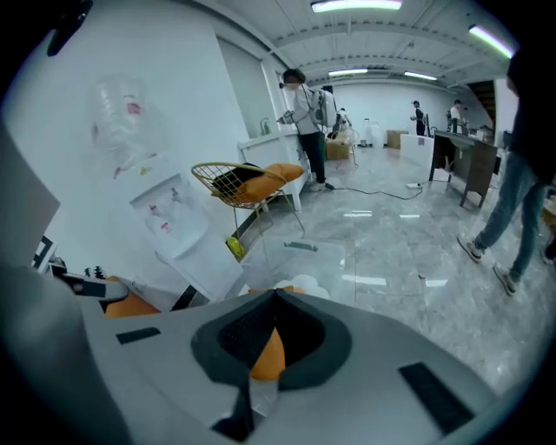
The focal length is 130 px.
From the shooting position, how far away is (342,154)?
2793 millimetres

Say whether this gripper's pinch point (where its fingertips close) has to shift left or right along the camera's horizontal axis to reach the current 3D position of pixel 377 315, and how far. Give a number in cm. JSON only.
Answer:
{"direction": "right", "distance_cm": 6.3}

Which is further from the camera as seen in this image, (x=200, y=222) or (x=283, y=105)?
(x=283, y=105)

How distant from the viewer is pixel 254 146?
1124 mm

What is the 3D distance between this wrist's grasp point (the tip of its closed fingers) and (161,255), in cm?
58.5

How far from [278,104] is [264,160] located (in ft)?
6.55

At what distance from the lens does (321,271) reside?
0.64m

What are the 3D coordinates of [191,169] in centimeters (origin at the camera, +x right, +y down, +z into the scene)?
(-42.0, -26.8, 53.6)

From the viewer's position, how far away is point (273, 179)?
586mm

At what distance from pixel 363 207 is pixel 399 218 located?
349 mm

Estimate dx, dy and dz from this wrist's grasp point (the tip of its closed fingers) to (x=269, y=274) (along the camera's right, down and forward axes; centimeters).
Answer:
(-4.7, 23.8, 64.9)

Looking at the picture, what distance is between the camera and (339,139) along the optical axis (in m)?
2.61

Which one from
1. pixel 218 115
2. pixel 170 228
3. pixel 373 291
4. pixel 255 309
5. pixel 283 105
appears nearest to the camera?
pixel 255 309

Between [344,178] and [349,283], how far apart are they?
171.2 centimetres

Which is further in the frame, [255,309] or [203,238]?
[203,238]

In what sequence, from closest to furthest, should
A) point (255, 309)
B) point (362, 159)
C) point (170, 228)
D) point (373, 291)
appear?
point (255, 309) → point (170, 228) → point (373, 291) → point (362, 159)

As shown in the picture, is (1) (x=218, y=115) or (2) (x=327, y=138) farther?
(2) (x=327, y=138)

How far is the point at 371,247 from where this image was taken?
0.77m

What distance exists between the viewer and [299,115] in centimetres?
116.3

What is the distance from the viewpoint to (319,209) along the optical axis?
1.30 m

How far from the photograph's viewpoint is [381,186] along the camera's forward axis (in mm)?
1390

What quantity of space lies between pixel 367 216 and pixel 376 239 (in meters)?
0.29

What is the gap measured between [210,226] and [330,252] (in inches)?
23.83

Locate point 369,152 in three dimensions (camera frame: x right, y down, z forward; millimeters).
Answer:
(2694, -2169, 3135)

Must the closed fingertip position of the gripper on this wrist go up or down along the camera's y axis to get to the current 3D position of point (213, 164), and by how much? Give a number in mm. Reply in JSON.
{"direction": "up", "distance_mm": 293}

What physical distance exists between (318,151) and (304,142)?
196 millimetres

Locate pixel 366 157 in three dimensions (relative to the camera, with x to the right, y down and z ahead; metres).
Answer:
(2.168, -1.686, 2.689)
